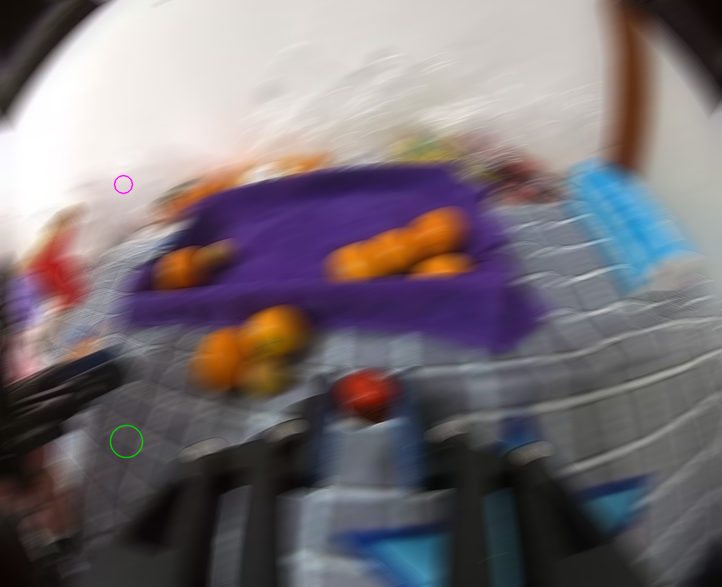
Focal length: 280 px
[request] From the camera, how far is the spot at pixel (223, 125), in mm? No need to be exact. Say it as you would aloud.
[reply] Three hundred seventy-nine millimetres
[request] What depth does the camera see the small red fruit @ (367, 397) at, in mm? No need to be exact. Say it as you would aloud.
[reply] One hundred millimetres
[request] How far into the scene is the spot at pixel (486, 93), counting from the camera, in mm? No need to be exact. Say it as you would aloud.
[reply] Two hundred seventy-nine millimetres
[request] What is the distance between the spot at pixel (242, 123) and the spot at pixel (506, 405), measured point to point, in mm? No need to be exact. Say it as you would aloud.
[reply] Five hundred forty-two millimetres
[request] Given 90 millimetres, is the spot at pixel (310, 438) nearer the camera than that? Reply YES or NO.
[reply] YES
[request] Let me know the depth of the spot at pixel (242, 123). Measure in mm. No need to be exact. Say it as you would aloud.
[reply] Three hundred eighty millimetres
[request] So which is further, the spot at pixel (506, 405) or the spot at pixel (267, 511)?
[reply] The spot at pixel (506, 405)
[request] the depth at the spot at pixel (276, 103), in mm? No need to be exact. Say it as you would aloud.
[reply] Three hundred fourteen millimetres
